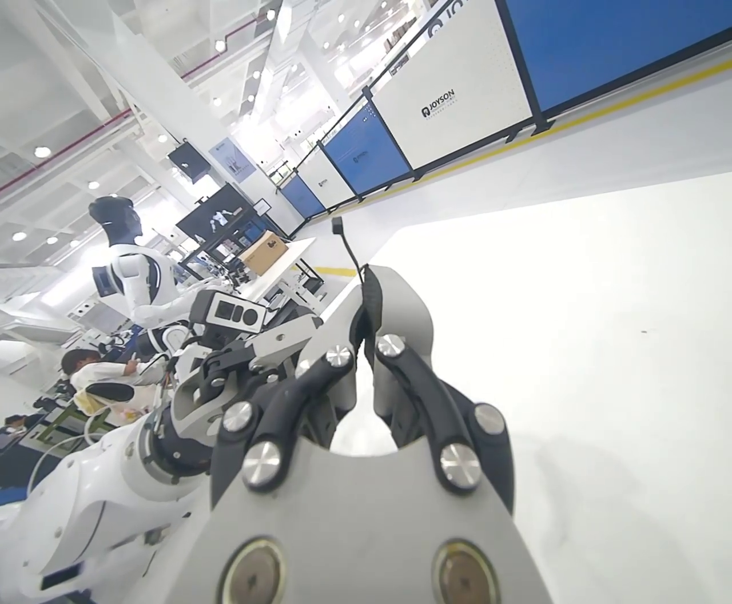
Which one is less deep in the scene, the surface at <481, 172> or the surface at <647, 564>? Format: JSON
Answer: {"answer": "surface at <647, 564>"}
Estimate how far from the lens the surface at <585, 578> is. Measure in meters. Format: JSON
Answer: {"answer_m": 0.15}
Okay, the surface at <580, 104> versus the surface at <197, 111>: which one's closer to the camera? Format: JSON
Answer: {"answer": "surface at <580, 104>"}
